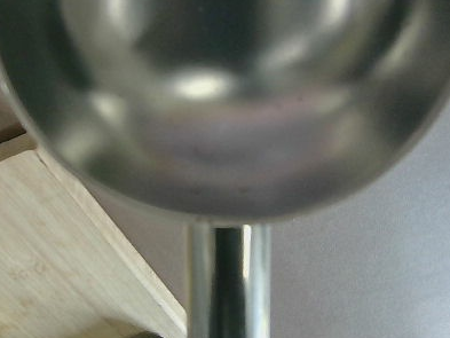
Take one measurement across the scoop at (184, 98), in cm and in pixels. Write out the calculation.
Actual size ≈ 9.0 cm
Endpoints: (12, 98), (444, 98)
Apparent size = 444 - 12 = 432 px
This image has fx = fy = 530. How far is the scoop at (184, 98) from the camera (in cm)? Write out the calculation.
Distance from the camera = focal length × actual size / apparent size = 530 × 9.0 / 432 = 11.0 cm
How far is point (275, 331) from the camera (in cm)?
39.1
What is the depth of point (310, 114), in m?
0.10
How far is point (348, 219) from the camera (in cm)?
32.3
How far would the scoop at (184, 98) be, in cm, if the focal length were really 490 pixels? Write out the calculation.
Distance from the camera = focal length × actual size / apparent size = 490 × 9.0 / 432 = 10.2 cm
